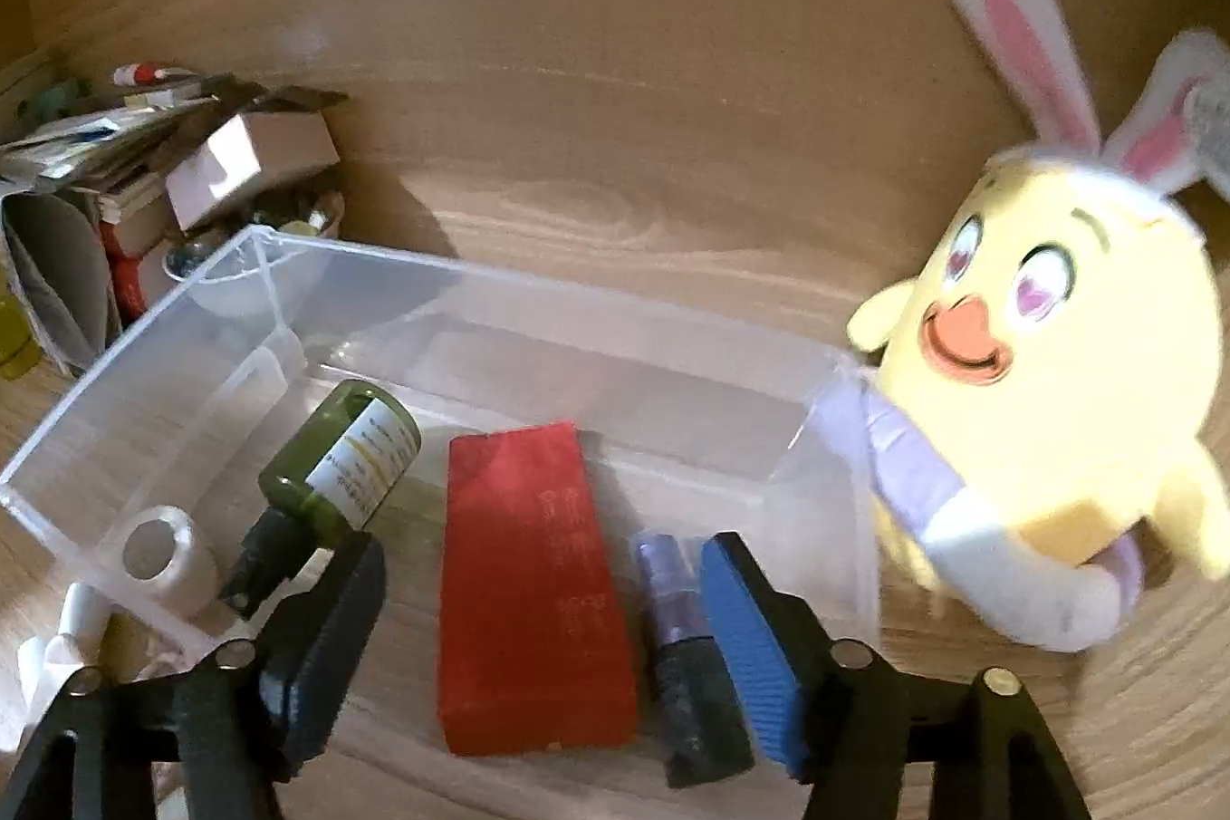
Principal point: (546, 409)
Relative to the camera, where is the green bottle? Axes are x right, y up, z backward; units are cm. -6.6, -2.2, -18.0
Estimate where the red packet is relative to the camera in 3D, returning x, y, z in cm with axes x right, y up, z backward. -0.1, -6.0, -17.2
